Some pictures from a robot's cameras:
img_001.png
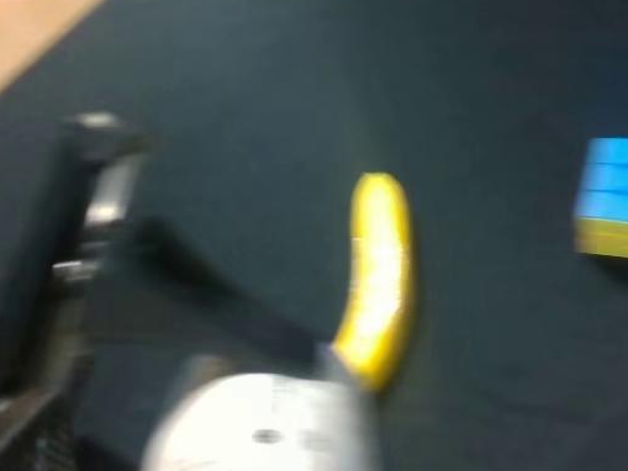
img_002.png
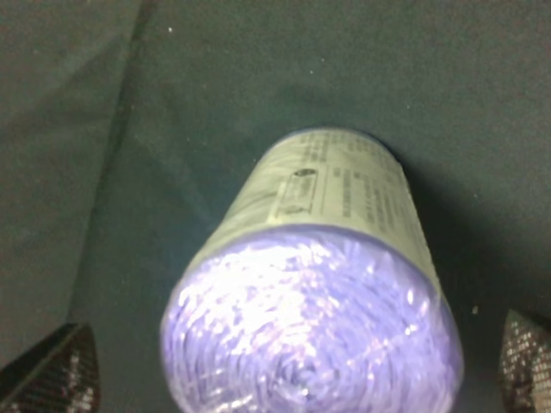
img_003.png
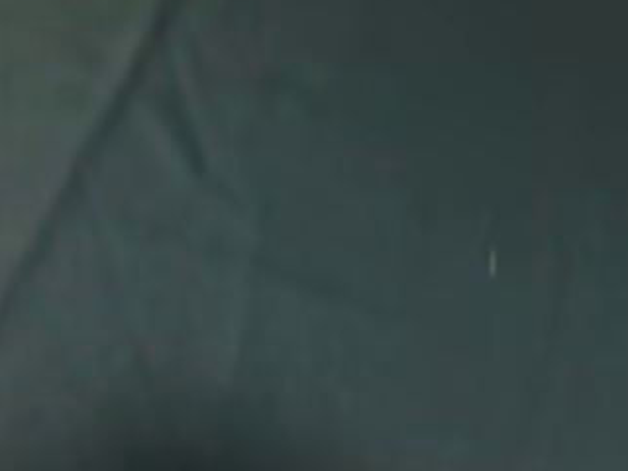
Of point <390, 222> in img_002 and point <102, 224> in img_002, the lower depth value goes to point <390, 222> in img_002.
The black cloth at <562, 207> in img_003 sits 46.4 centimetres from the camera.
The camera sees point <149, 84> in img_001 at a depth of 62.0 centimetres.
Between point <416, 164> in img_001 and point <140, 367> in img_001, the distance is 23.7 centimetres.
